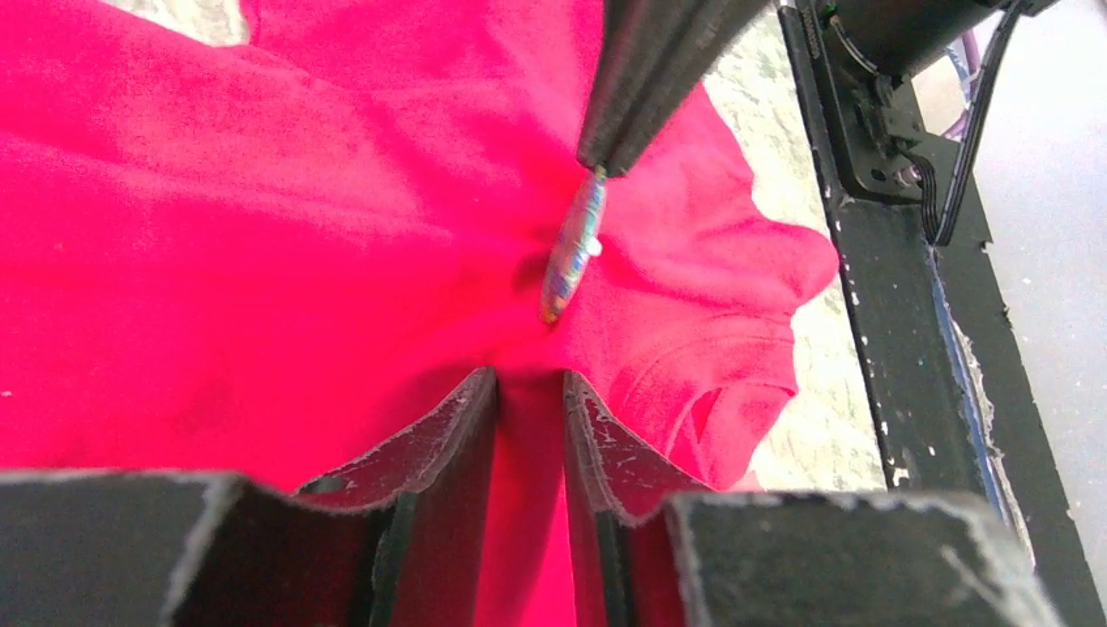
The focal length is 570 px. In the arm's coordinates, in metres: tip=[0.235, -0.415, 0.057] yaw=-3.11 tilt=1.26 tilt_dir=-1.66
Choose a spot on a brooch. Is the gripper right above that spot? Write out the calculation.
Brooch: at (575, 255)
Going straight down, the gripper lands at: (507, 398)
Error right in the picture ≈ 0.004 m
Error up in the picture ≈ 0.028 m
Picture right, in the arm's axes = (cos(yaw), sin(yaw)) = (cos(-3.11), sin(-3.11)) = (-1.000, -0.032)
Picture up, in the arm's axes = (-sin(yaw), cos(yaw)) = (0.032, -1.000)
Move = error right × picture right + error up × picture up = 0.004 × (-1.000, -0.032) + 0.028 × (0.032, -1.000) = (-0.003, -0.028) m
New position = tip + move = (0.235, -0.415) + (-0.003, -0.028) = (0.232, -0.443) m
Distance to move = √((-0.003)² + (-0.028)²) = 0.028 m
Lined up (within 0.02 m)? 0.028 ≥ 0.02, so no
